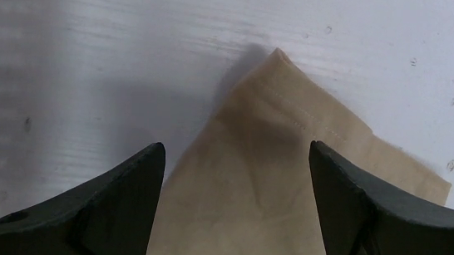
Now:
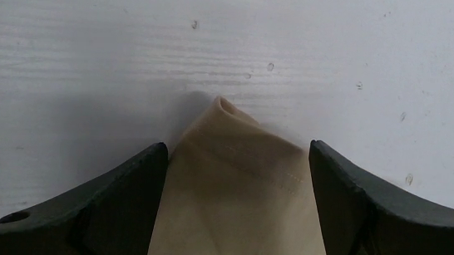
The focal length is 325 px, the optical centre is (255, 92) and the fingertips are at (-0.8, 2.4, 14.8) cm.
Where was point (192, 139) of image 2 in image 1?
[248, 84]
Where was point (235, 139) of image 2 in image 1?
[288, 91]
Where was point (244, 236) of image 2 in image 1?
[281, 184]
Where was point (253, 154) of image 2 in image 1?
[303, 107]
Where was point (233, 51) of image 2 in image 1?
[294, 10]
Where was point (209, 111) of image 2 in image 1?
[266, 61]
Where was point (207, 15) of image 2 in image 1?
out of view
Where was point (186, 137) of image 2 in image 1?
[242, 83]
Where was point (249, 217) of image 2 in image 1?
[289, 167]
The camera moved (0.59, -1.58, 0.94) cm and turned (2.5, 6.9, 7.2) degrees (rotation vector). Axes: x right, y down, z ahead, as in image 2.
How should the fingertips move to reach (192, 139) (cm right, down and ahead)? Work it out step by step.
In image 1: (248, 84)
Lens distortion: small
With the camera's turn undone = (248, 84) rotated by (-2.5, -6.9, -7.2) degrees = (209, 102)
Shift in y = 102 - 139 = -37 px
Pixels from centre = 102 - 92 = 10 px
Depth = (focal length × move down - pixels from centre × move ahead) / shift = (325 × (-1.58) - 10 × 0.94) / (-37) = (-513.5 - 9.4) / (-37) = -522.9 / (-37) = 14.1 cm
Right of the camera = (x - centre x) × depth / focal length = (192 - 255) × 14.1 / 325 = -2.7 cm
Down from the camera = (y - centre y) × depth / focal length = (139 - 92) × 14.1 / 325 = 2.0 cm
Offset = (right, down, depth) - fingertips = (-2.7, 2.0, 14.1) - (-0.8, 2.4, 14.8) = (-1.9, -0.4, -0.7) cm
Would closing now pinch that exact spot? yes
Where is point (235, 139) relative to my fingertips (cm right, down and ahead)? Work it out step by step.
In image 1: (288, 91)
Lens distortion: small
With the camera's turn undone = (288, 91) rotated by (-2.5, -6.9, -7.2) degrees = (249, 103)
Shift in y = 103 - 139 = -36 px
Pixels from centre = 103 - 92 = 11 px
Depth = (focal length × move down - pixels from centre × move ahead) / shift = (325 × (-1.58) - 11 × 0.94) / (-36) = (-513.5 - 10.34) / (-36) = -523.84 / (-36) = 14.6 cm
Right of the camera = (x - centre x) × depth / focal length = (235 - 255) × 14.6 / 325 = -0.9 cm
Down from the camera = (y - centre y) × depth / focal length = (139 - 92) × 14.6 / 325 = 2.1 cm
Offset = (right, down, depth) - fingertips = (-0.9, 2.1, 14.6) - (-0.8, 2.4, 14.8) = (-0.1, -0.3, -0.2) cm
Would closing now pinch that exact spot? yes
